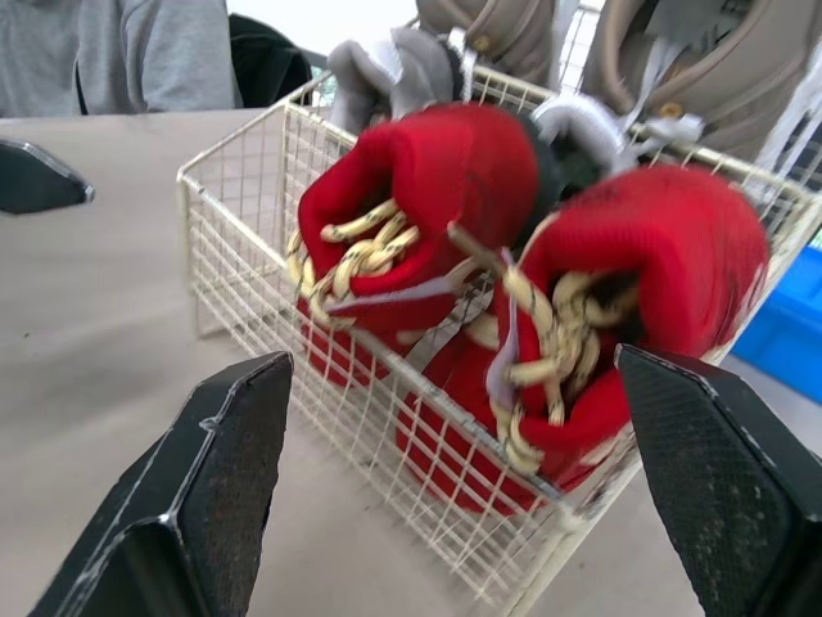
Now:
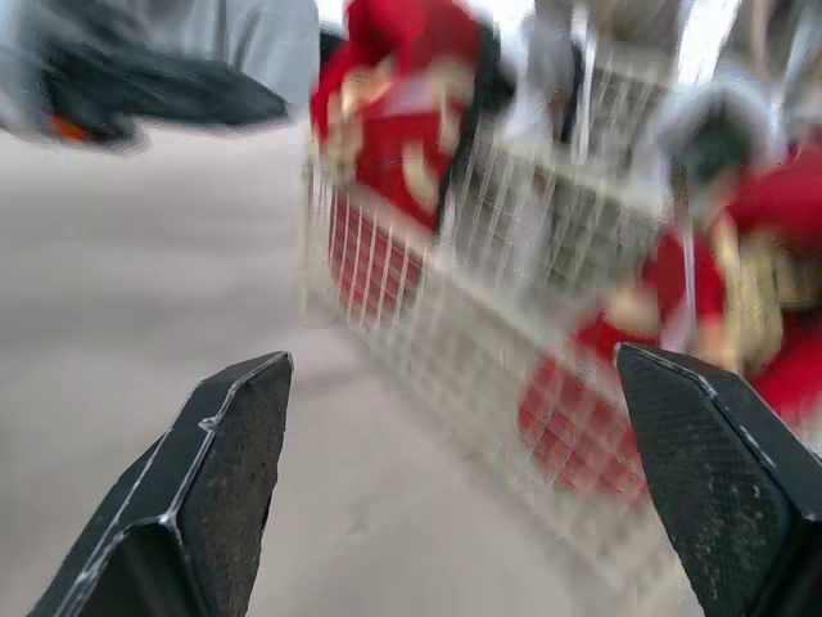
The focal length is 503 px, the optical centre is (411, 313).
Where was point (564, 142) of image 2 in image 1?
hidden
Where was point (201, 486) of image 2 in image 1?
on the gripper
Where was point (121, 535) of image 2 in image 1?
on the gripper
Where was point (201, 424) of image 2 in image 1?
on the gripper
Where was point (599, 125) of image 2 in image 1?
hidden
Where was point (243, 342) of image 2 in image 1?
[137, 348]
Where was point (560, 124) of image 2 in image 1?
hidden
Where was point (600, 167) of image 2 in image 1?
hidden
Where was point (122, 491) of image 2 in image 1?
on the gripper
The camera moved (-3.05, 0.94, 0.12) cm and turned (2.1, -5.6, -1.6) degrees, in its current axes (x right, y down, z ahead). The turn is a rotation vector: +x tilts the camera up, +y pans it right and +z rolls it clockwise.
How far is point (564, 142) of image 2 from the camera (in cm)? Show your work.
In image 1: hidden, so can't triangulate
Depth by eye ≈ 26.6 cm
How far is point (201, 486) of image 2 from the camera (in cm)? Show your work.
In image 1: it moves with the camera, so can't triangulate
Depth by eye ≈ 6.3 cm
